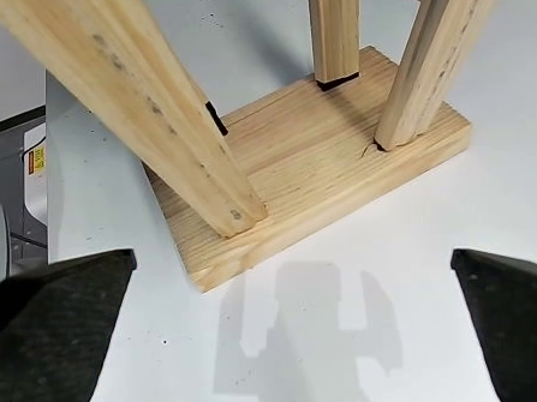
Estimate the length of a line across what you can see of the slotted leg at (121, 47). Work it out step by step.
True size: about 3.9 cm
Endpoints: (74, 94), (152, 17)
Size in the image = sqrt((152 - 74)^2 + (94 - 17)^2) = 110 px
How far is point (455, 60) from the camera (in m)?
0.203
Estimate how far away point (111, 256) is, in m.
0.090
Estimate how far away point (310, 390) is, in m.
0.215
